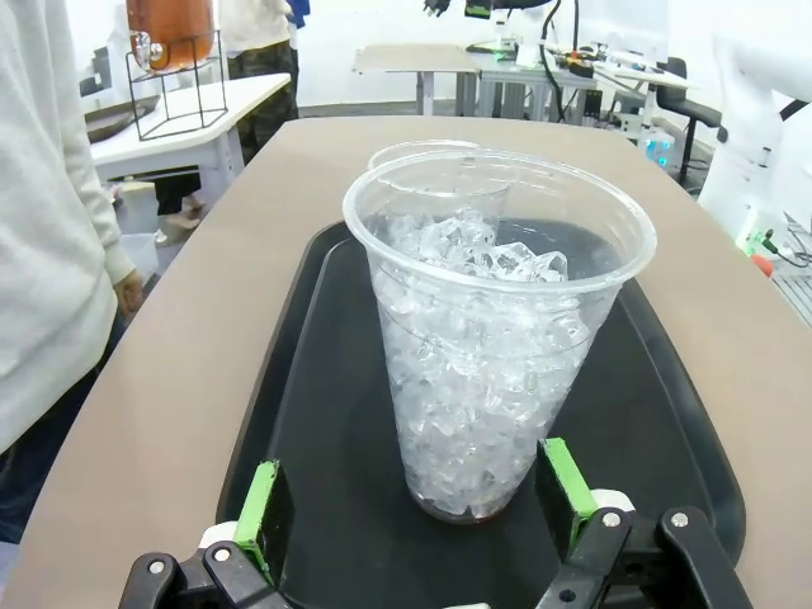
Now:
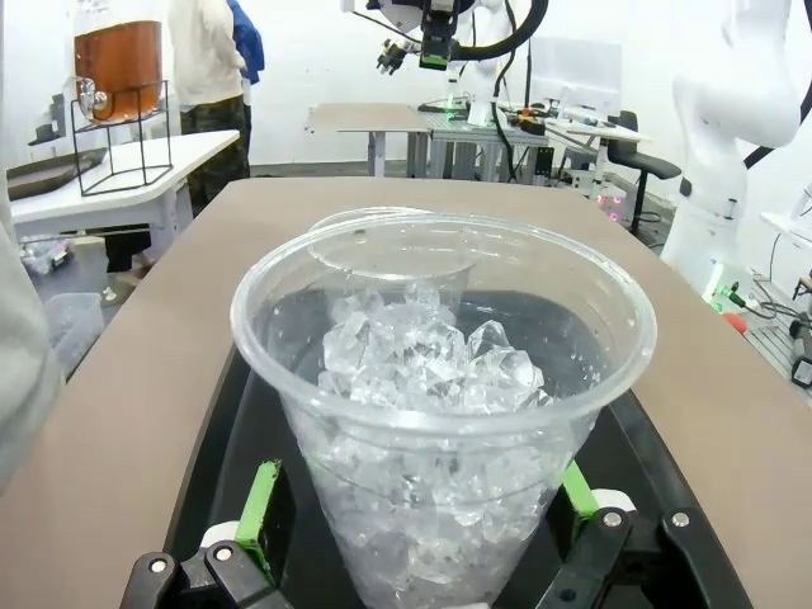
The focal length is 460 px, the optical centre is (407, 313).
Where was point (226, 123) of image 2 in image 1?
[274, 67]
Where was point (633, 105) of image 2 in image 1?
[681, 52]
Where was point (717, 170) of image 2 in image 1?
[752, 119]
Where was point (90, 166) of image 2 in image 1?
[144, 113]
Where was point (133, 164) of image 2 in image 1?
[190, 108]
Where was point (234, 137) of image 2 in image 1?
[285, 80]
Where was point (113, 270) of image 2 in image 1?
[163, 213]
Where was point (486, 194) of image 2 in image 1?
[531, 133]
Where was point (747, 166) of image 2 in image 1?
[783, 118]
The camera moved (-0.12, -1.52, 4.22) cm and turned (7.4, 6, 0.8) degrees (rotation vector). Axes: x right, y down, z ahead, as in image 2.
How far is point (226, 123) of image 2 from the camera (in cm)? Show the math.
Same point in image 1: (274, 67)
Lens distortion: too large to triangulate
Depth by eye: about 184.0 cm
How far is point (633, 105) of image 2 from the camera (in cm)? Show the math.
Same point in image 1: (681, 52)
Lens distortion: too large to triangulate
Depth by eye: about 317.0 cm
